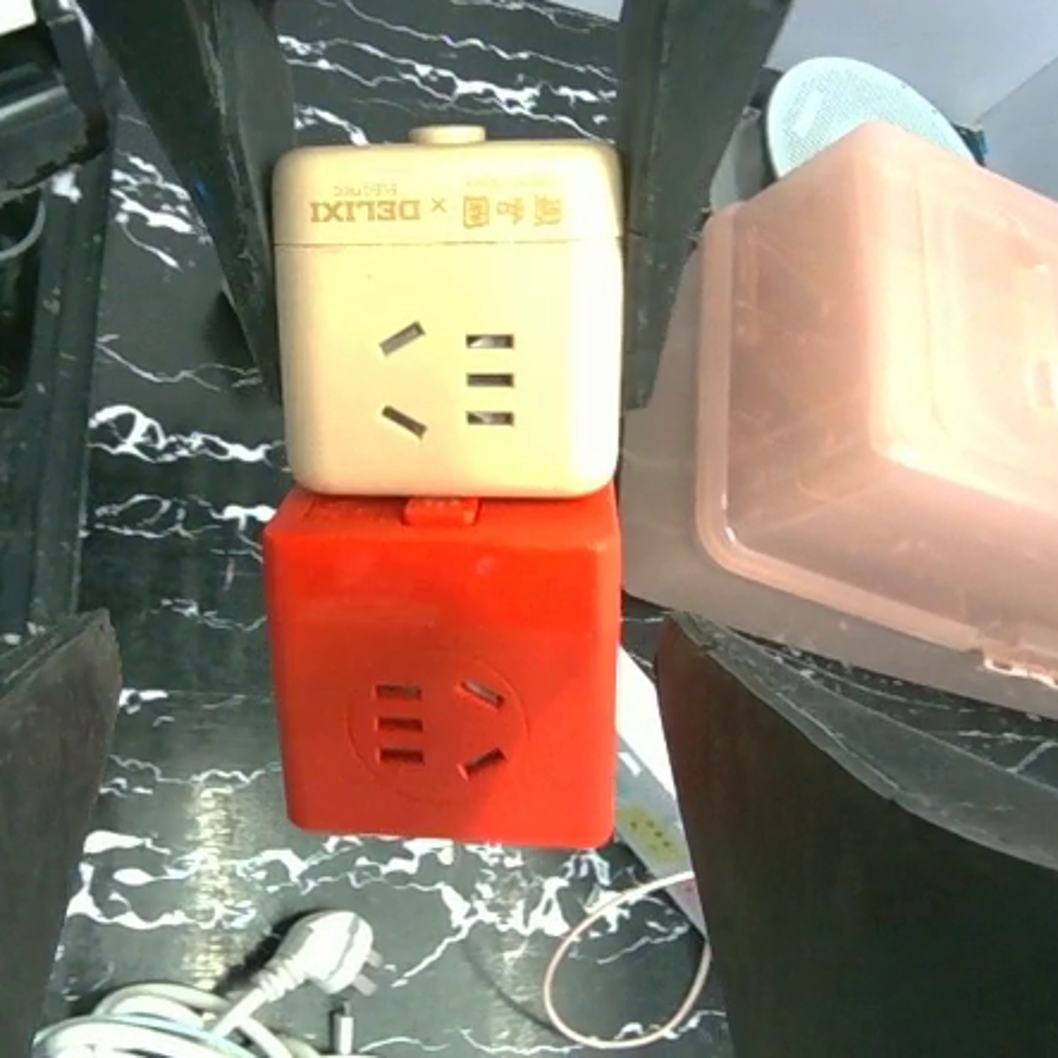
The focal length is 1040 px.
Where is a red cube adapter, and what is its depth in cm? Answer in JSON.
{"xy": [443, 598], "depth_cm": 16.6}
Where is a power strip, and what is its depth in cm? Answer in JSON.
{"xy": [646, 789], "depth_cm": 48.8}
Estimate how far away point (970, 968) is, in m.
0.07
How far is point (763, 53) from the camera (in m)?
0.14
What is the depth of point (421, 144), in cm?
16.1
